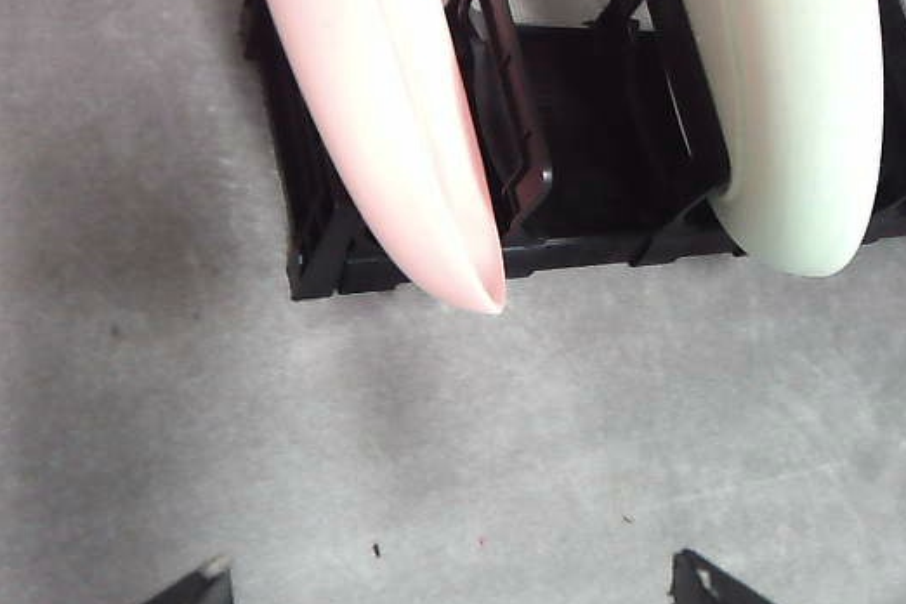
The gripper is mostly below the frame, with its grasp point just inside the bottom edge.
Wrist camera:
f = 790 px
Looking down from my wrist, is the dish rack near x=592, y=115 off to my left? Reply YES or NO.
NO
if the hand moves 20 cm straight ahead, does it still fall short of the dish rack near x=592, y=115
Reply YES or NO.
YES
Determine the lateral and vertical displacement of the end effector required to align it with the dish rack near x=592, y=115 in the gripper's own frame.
right 6.4 cm, up 6.2 cm
